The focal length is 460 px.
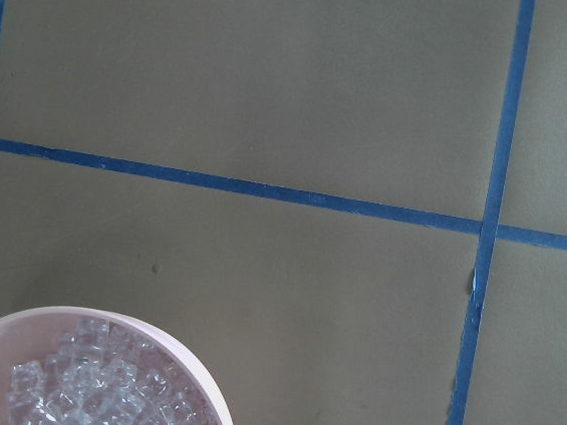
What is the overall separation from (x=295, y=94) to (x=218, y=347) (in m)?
0.198

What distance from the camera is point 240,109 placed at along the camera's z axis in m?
0.355

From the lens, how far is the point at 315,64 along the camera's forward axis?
0.352m

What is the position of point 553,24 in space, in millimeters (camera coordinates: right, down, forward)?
(194, -135, 338)

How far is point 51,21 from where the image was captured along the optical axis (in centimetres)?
37.5

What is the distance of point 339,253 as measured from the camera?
34.0 cm

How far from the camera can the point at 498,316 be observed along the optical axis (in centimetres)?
32.6

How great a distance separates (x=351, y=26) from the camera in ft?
1.152

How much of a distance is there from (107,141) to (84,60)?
0.228 feet

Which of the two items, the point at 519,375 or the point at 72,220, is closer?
the point at 519,375

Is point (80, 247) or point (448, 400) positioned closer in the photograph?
point (448, 400)

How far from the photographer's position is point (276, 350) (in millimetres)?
338

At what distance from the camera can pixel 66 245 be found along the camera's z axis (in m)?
0.360

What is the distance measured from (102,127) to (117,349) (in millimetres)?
171

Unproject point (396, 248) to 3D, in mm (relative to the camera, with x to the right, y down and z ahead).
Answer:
(82, 26, 336)

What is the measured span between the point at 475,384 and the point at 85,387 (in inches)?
10.50

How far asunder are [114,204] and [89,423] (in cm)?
15.6

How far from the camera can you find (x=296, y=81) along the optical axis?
1.155 ft

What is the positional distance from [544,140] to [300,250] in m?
0.190

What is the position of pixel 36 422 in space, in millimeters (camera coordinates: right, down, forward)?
(-166, 141, 305)

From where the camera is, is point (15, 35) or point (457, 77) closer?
point (457, 77)
